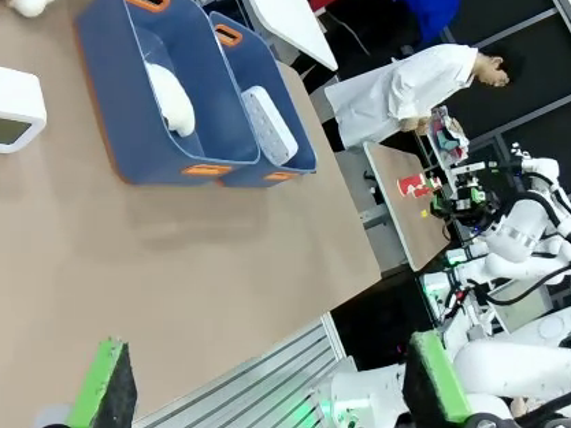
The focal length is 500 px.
**Is point (436, 298) in front of point (62, 302), as seen from the camera? Return a boolean.**
False

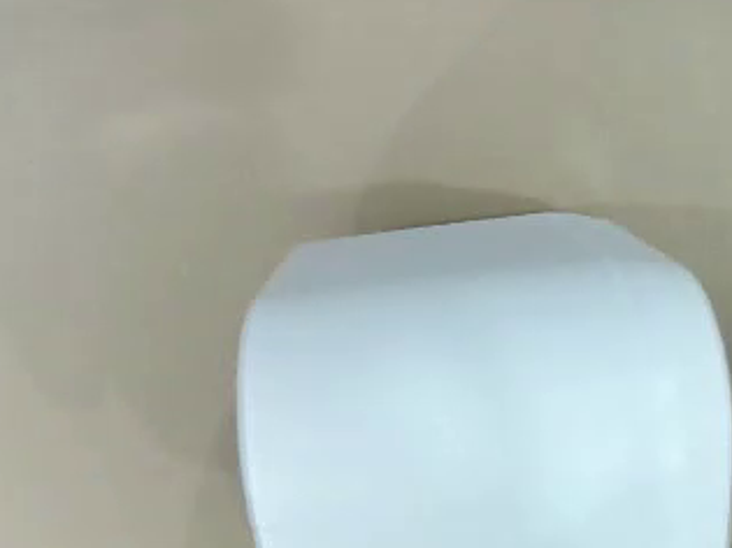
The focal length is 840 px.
**Is point (12, 518) in front of point (361, 49), as seen from the camera? Return a boolean.**
False

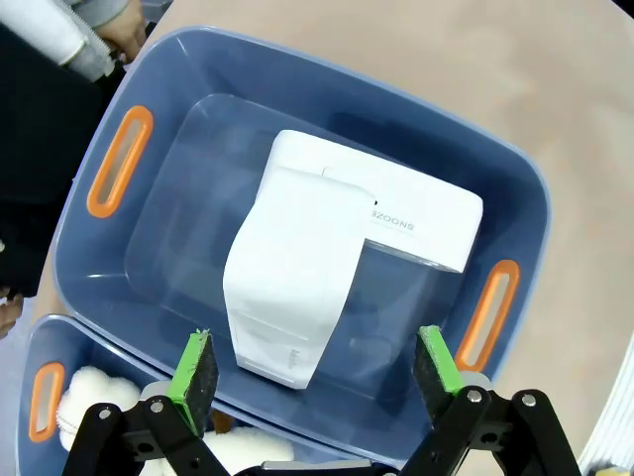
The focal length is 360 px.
**Is point (477, 390) in front of point (364, 426), as seen from the camera? Return a boolean.**
True

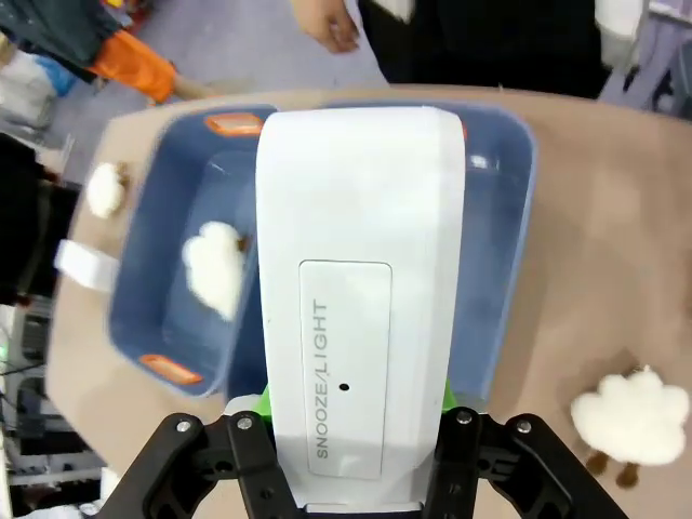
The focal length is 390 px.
**Is point (226, 85) in front of point (443, 413), as seen from the camera? Return a boolean.**
False

